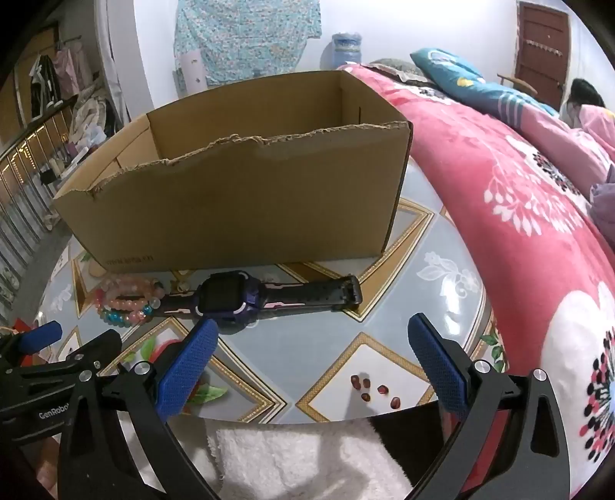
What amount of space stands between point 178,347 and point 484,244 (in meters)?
0.247

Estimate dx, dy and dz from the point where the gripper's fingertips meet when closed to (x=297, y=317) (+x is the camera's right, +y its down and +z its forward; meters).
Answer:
(-0.014, 0.013, 0.048)

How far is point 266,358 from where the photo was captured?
15.8 cm

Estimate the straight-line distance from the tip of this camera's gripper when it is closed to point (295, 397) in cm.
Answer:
6.5

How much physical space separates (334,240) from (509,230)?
0.179 metres

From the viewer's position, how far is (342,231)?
0.573 feet

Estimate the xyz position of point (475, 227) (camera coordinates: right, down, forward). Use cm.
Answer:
(16.2, -2.6, 19.8)

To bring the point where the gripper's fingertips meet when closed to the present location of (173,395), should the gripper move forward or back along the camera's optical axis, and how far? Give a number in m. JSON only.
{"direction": "back", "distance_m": 0.070}

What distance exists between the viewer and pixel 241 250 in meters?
0.191

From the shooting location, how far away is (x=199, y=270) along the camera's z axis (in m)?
0.211

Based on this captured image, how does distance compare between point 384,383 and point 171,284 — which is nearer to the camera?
point 384,383

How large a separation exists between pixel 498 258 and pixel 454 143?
0.209 metres

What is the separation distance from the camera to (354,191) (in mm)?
139

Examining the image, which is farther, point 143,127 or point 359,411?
point 143,127

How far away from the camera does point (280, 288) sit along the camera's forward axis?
17.8 centimetres

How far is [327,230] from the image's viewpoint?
173 millimetres

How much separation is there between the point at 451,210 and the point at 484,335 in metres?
0.138

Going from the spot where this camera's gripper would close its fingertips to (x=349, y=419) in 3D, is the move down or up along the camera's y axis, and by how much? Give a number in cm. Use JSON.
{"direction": "down", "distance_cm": 7.5}

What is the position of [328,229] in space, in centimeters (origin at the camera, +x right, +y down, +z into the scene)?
(1.0, -1.7, 17.2)

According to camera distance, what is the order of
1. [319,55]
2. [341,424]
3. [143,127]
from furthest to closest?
[319,55] → [143,127] → [341,424]

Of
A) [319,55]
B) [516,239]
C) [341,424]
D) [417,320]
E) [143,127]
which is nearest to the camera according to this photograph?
[417,320]

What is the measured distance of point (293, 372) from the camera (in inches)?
5.95

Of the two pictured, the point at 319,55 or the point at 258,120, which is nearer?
the point at 258,120

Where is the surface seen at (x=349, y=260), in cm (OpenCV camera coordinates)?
(3.1, 0.7, 20.8)

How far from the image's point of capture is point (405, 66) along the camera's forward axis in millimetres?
588

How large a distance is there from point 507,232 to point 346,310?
0.586 ft

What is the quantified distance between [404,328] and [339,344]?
0.169 ft
